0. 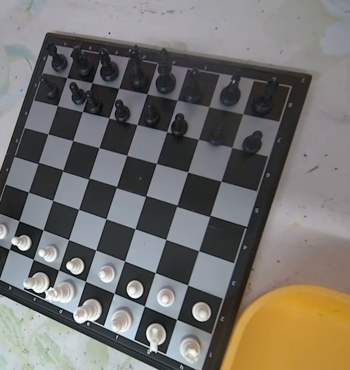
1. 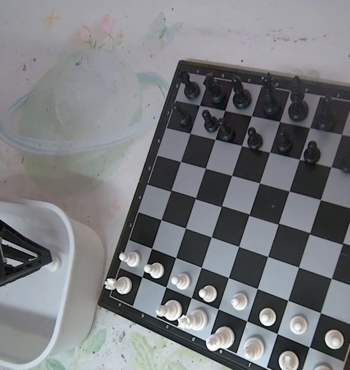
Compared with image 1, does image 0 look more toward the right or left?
Right.

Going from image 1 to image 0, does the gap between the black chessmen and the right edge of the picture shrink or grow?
Grow.

